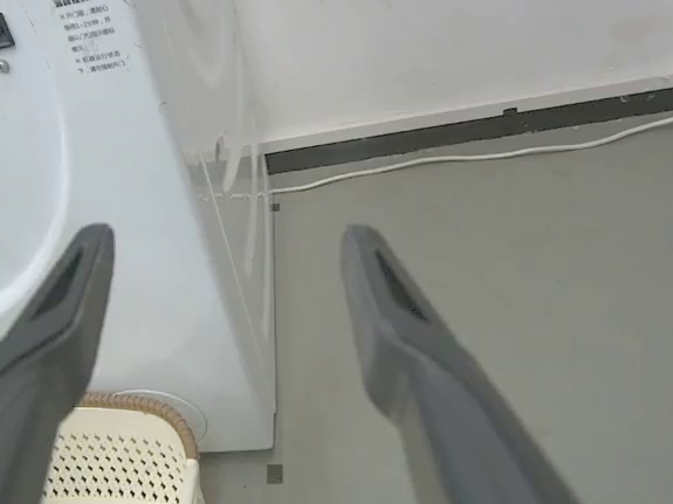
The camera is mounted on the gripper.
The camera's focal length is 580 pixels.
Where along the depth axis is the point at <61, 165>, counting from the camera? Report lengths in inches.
14.4in.

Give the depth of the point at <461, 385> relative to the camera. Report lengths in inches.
3.3in.

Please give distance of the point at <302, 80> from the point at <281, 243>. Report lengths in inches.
10.1in.

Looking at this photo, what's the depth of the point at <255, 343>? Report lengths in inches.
22.1in.

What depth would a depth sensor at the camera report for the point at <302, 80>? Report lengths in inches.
34.6in.

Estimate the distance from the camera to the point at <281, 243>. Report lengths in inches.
34.1in.

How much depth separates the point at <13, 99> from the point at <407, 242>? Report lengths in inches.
19.7in.

